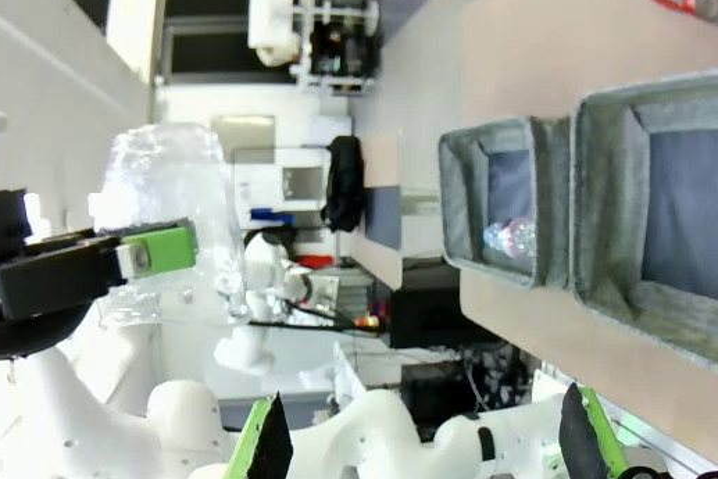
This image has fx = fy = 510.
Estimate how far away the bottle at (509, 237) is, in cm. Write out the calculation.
Real span ≈ 5.0 cm
Opposite edges: (509, 221), (509, 257)
Span in pixels = 257 − 221 = 36 px
Distance = focal length × real span / span in pixels = 510 × 5.0 / 36 = 70.8 cm
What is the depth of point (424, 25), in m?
3.317
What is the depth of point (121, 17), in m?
4.758
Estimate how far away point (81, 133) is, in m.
3.133
